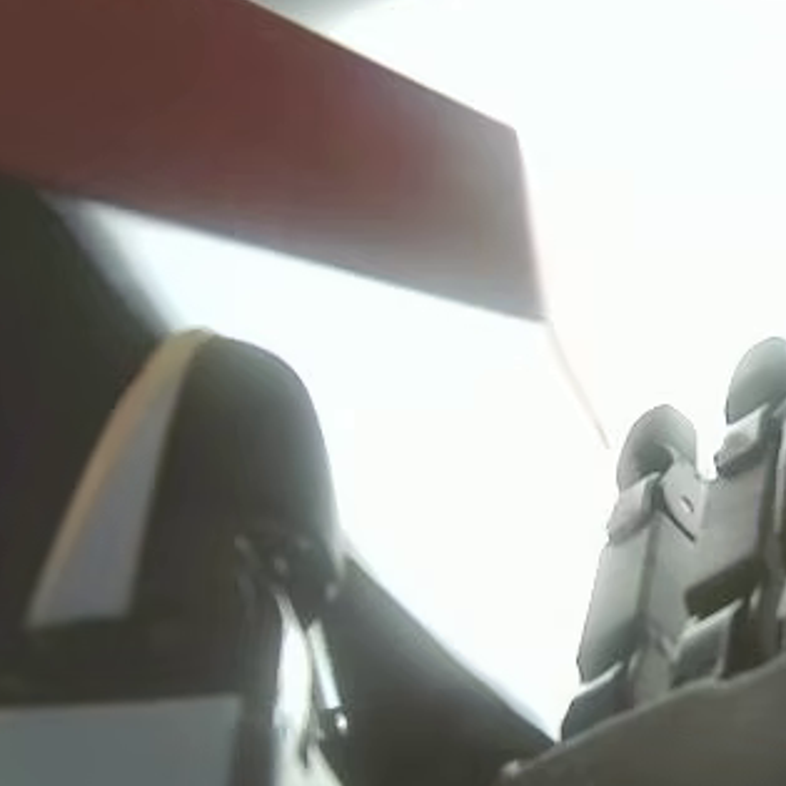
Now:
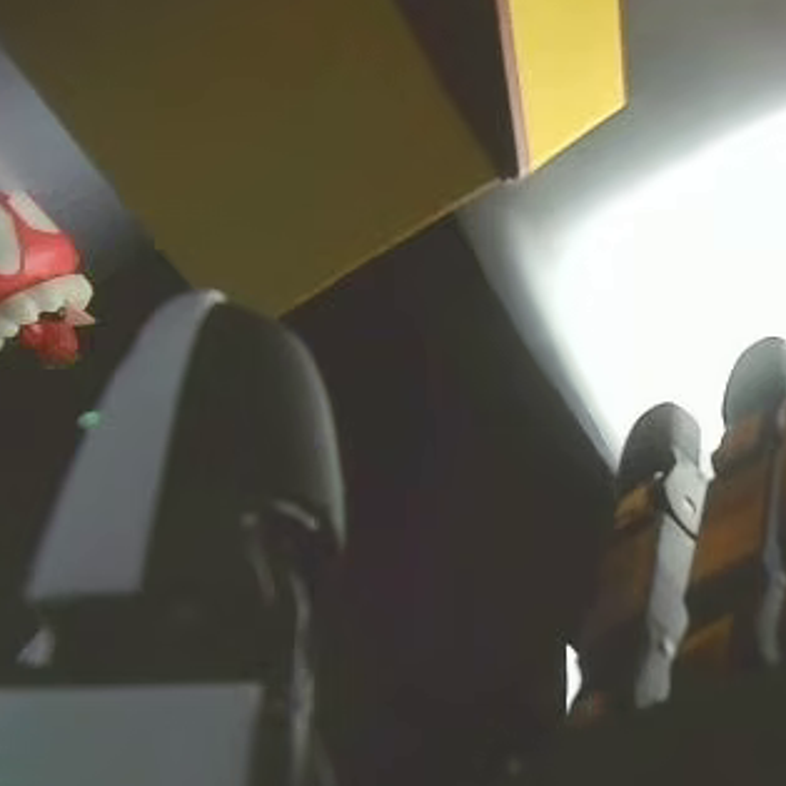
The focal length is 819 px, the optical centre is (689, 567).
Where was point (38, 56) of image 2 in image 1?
out of view
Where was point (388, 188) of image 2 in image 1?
out of view
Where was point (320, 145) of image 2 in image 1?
out of view
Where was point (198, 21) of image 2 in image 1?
out of view
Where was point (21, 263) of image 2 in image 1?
out of view
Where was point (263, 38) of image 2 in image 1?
out of view
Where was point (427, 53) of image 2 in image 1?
out of view
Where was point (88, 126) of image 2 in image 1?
out of view
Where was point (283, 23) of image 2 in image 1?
out of view
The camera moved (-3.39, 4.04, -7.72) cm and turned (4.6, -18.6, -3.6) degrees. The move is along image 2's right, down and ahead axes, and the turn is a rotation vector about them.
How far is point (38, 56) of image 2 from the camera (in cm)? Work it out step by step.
Same point in image 1: out of view, so can't triangulate
Depth by eye ≈ 18.9 cm
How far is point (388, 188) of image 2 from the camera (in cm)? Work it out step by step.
Same point in image 1: out of view, so can't triangulate
Depth by eye ≈ 19.9 cm
